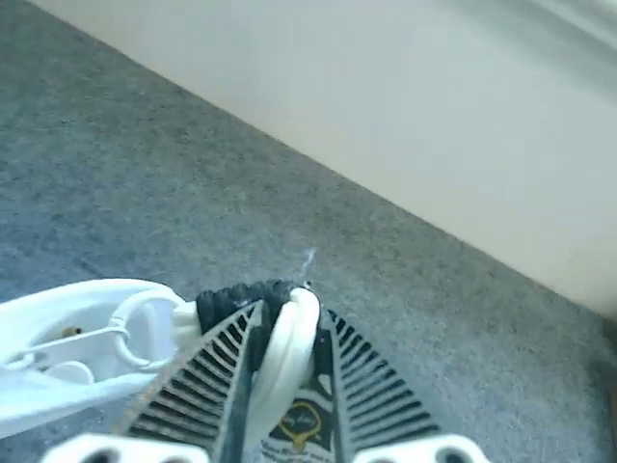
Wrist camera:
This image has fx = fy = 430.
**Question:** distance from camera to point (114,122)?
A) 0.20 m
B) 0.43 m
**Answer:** B

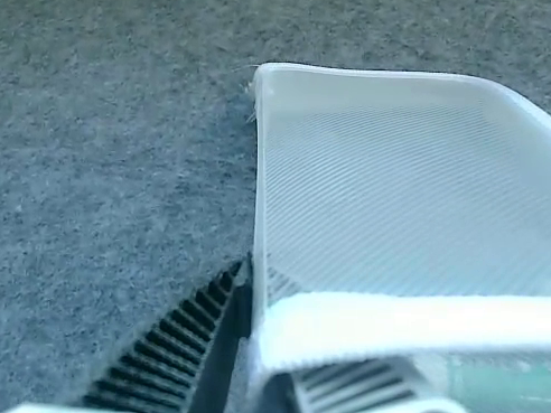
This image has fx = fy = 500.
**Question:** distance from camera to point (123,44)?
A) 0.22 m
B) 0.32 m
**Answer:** B

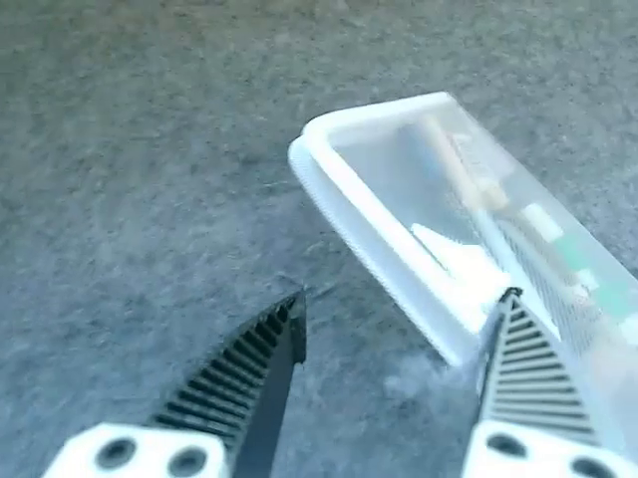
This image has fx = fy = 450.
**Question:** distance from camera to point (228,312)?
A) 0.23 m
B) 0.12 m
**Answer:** A

